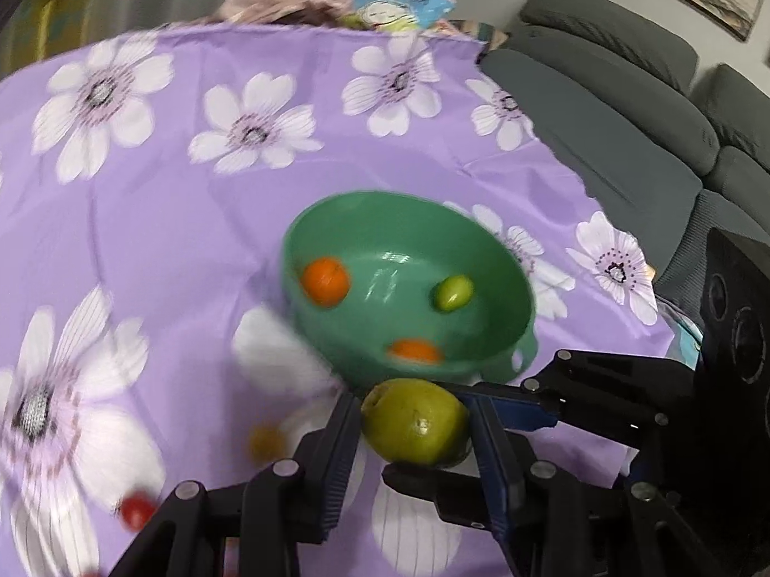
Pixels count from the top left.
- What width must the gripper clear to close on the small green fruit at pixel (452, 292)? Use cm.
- About 4.3 cm across.
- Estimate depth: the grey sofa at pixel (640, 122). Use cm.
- About 62.6 cm.
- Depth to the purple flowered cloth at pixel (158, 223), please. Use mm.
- Close to 285 mm.
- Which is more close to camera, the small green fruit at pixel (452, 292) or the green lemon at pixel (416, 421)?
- Should be the green lemon.
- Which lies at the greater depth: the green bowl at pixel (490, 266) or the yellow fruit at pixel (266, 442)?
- The green bowl is further.
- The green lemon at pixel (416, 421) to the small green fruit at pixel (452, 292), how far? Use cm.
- About 22.2 cm apart.
